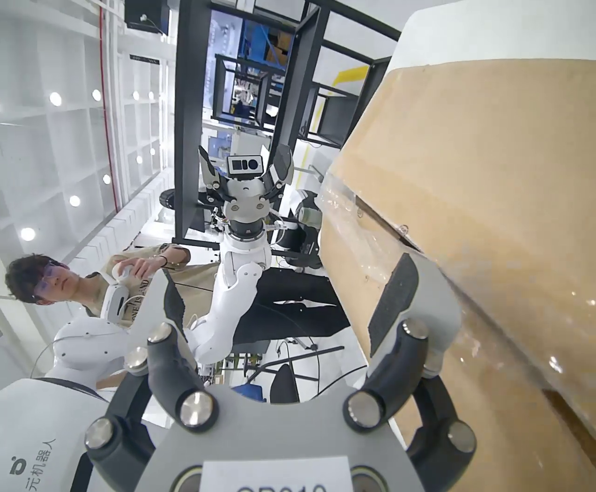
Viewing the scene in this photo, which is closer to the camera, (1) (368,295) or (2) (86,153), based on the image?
(1) (368,295)

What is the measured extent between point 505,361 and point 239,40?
3.709 m

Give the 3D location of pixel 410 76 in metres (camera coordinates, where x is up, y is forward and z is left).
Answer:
(0.149, 0.188, -0.106)

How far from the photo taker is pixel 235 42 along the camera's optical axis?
267.3 cm

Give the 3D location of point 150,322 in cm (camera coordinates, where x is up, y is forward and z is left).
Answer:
(-2.9, 8.4, 5.3)

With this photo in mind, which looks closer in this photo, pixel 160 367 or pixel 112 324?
pixel 160 367

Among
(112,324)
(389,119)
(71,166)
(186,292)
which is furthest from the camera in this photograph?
(71,166)

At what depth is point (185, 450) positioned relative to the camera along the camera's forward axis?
0.167 ft

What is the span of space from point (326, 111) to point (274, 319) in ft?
5.375

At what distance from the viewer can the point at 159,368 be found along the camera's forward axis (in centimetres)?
6.4

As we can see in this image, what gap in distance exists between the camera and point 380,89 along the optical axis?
0.748 ft

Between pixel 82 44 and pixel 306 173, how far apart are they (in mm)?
4512

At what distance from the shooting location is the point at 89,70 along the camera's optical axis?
3.525 m

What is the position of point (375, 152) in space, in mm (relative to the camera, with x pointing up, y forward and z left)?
(90, 218, -83)

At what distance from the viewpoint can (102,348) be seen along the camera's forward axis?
0.418 meters

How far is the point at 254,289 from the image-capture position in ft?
1.579

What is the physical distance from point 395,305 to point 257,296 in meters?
0.896

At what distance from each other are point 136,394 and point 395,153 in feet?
0.735

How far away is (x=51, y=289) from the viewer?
2.272 feet

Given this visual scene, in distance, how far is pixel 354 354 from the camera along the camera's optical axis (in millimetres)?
1395

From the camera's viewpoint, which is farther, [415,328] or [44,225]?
[44,225]

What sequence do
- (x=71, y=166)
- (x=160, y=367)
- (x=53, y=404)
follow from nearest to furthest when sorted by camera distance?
(x=160, y=367)
(x=53, y=404)
(x=71, y=166)

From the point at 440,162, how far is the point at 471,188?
33 millimetres
